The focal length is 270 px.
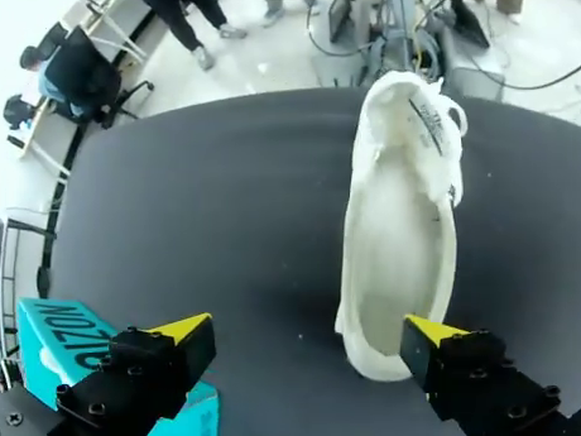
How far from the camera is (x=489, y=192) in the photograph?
0.727ft

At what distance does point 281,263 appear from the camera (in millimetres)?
284

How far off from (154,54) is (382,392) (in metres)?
2.963

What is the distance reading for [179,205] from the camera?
0.356 metres

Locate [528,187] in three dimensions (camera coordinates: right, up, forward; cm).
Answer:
(25.9, 3.4, 20.4)

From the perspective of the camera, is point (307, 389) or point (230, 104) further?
point (230, 104)

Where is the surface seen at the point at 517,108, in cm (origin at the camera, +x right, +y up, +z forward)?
(28.3, 14.1, 22.4)

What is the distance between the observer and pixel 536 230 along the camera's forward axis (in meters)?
0.192

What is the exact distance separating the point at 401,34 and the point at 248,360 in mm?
1098

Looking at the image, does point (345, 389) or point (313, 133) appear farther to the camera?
point (313, 133)

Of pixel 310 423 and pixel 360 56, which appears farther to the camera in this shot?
pixel 360 56

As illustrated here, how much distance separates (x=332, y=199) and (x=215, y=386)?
0.879ft

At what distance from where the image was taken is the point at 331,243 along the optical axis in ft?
0.884

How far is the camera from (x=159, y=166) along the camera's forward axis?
39.6 cm

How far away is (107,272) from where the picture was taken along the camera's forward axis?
391 millimetres

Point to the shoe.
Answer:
[401, 236]

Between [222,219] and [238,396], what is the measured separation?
219mm

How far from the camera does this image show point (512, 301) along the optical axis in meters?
0.188
